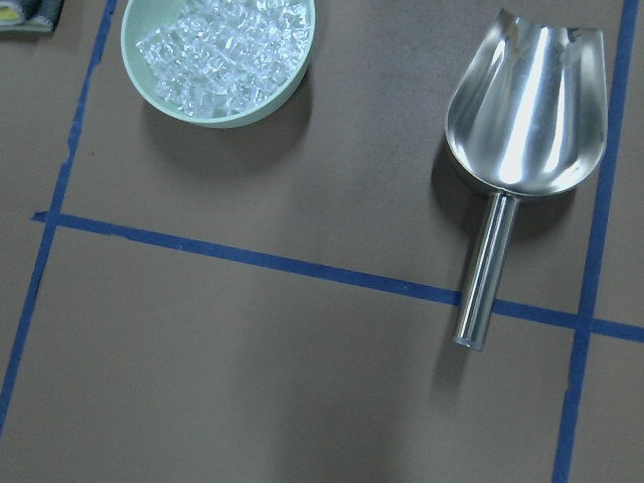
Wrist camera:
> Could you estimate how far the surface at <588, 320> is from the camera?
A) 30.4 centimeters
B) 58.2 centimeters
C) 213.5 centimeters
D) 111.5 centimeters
A
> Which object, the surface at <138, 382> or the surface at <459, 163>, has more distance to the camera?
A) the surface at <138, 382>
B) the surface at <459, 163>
A
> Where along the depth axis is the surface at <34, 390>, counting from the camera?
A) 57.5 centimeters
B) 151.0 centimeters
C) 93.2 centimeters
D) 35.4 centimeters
D
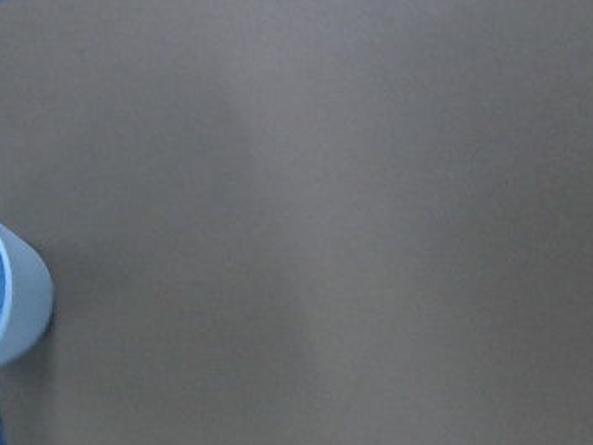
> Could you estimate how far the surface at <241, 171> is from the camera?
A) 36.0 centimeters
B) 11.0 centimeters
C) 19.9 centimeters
A
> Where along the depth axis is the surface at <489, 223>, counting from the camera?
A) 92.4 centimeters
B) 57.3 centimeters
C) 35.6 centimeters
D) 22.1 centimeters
C
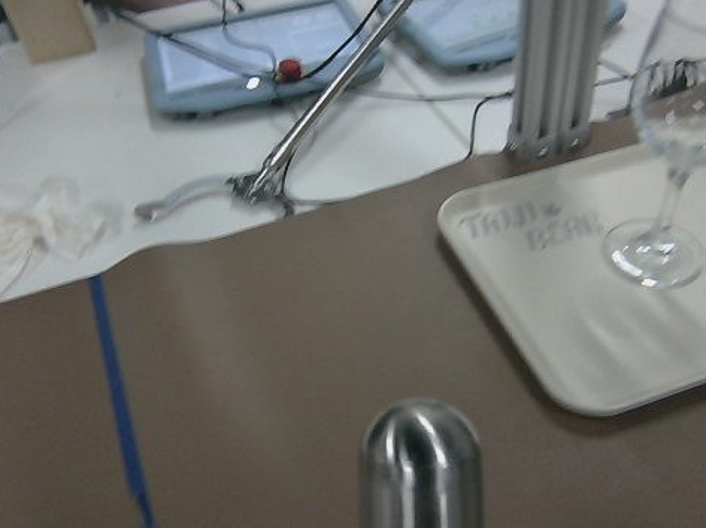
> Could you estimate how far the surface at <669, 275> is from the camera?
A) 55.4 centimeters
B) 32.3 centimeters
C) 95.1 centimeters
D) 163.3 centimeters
A
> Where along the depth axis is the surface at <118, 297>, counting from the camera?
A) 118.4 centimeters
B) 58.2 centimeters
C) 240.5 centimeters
B
